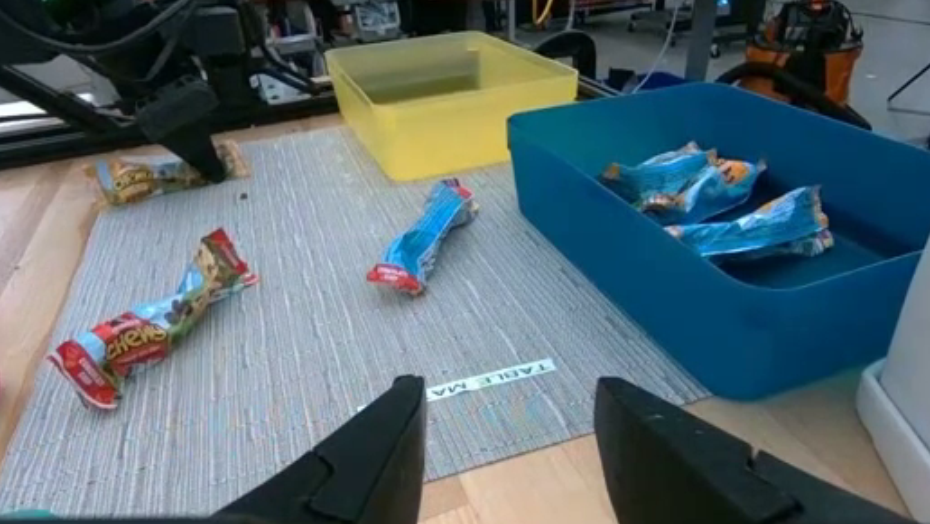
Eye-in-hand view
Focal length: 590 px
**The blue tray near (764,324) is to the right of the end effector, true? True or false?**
True

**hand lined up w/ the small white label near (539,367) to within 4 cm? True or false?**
False

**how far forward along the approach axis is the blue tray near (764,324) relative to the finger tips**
12.1 cm

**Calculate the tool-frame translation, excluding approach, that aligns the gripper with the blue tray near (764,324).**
11.3 cm to the right / 3.6 cm down

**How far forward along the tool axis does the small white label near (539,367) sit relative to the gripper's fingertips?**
16.9 cm

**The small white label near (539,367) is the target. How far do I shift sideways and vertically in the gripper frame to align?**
3.1 cm to the right / 7.9 cm down

